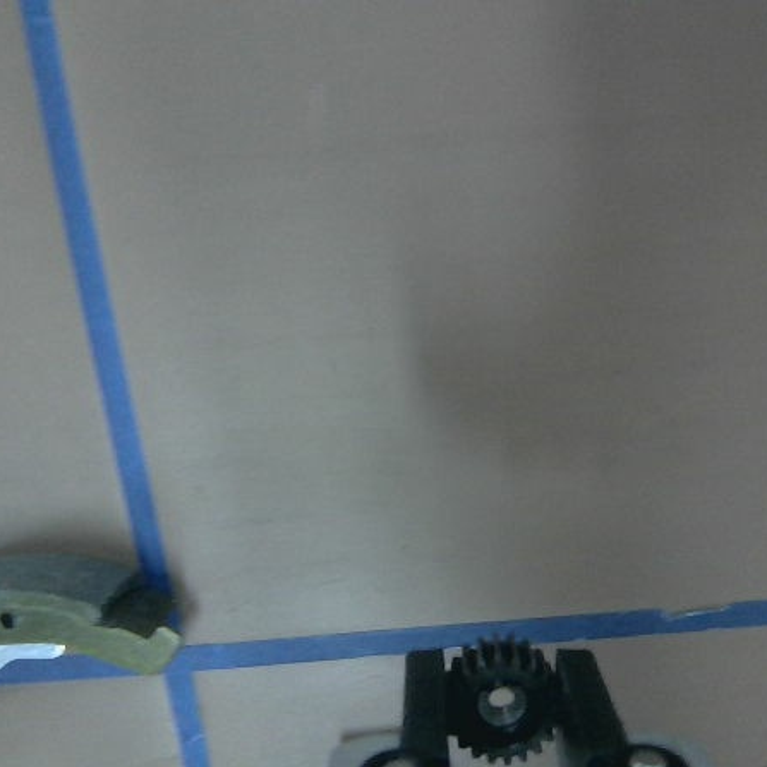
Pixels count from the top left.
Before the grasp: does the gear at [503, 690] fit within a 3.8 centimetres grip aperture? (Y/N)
Y
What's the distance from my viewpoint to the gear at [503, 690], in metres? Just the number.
0.145
